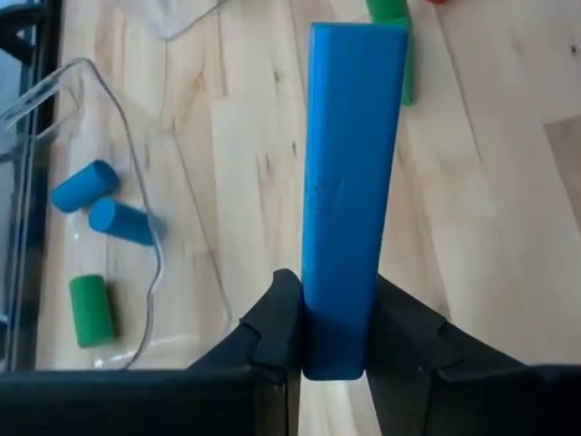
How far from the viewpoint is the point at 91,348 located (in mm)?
382

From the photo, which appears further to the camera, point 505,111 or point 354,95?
point 505,111

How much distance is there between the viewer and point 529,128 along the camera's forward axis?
0.277m

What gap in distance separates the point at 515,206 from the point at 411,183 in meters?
0.071

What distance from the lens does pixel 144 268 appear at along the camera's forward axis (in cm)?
38.0

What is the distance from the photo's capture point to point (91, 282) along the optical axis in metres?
0.368

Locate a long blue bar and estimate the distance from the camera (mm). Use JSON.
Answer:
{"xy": [351, 181], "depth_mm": 75}

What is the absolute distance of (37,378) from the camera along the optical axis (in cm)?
3.6

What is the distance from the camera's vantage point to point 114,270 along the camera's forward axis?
395 mm

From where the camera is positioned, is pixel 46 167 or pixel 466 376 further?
pixel 46 167

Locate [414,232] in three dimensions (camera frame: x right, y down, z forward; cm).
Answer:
(8.9, 1.1, 29.1)

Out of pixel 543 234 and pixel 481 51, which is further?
pixel 481 51

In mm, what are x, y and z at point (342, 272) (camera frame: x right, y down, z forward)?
(10, 11, 82)

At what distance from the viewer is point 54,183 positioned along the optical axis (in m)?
0.467

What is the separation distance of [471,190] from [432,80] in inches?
3.77

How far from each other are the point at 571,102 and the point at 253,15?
295mm

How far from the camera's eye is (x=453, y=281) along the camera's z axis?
0.272 meters

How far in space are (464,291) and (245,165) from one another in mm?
209
